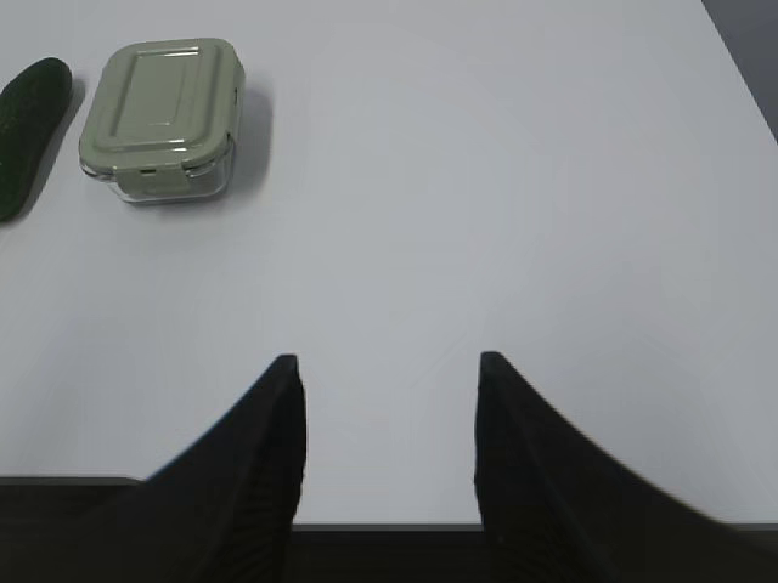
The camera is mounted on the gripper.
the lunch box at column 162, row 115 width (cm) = 10.3
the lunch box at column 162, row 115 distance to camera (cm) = 41.7
